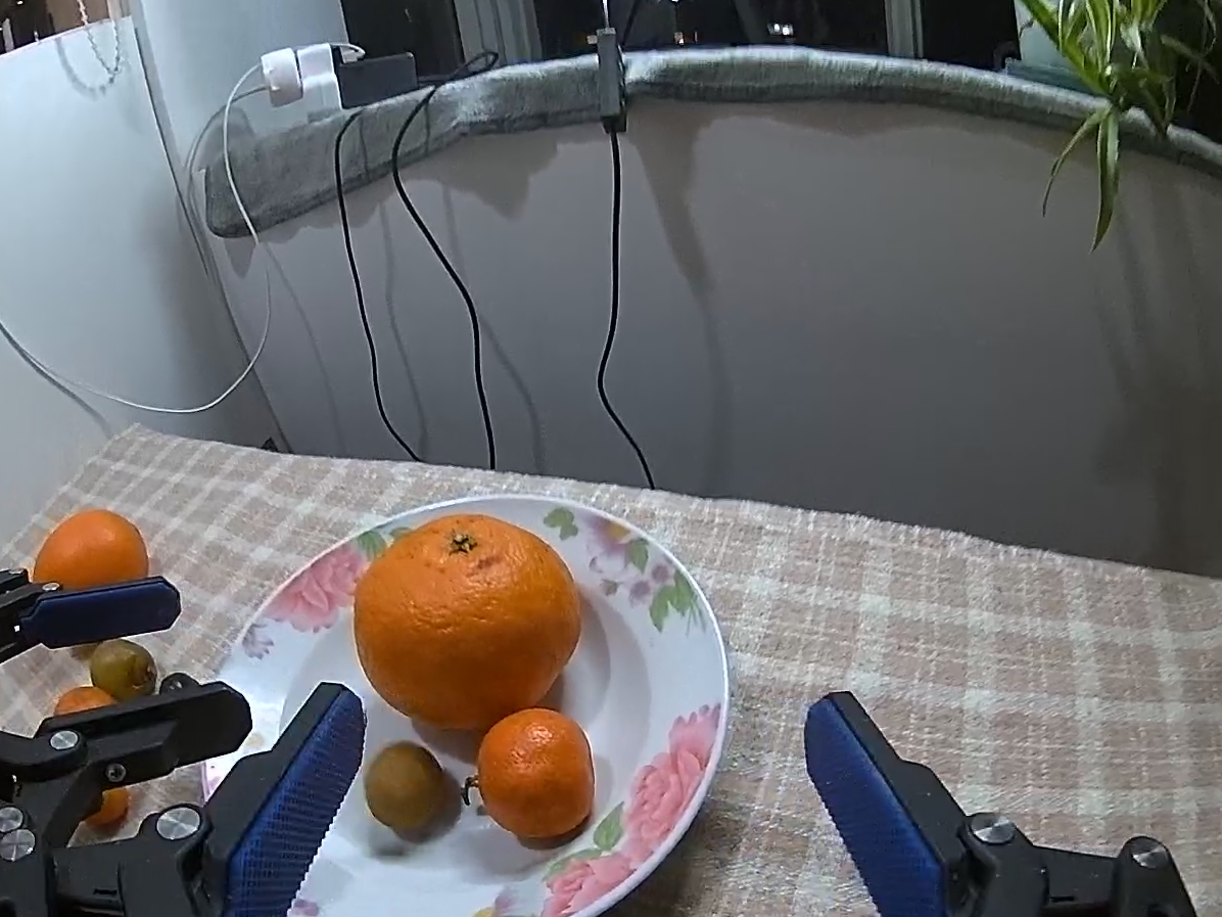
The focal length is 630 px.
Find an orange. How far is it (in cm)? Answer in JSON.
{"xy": [470, 606], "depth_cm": 17.9}
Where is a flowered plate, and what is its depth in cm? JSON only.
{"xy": [459, 892], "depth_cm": 15.5}
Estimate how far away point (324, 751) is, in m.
0.095
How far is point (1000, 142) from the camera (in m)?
0.252
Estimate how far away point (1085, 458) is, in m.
0.352
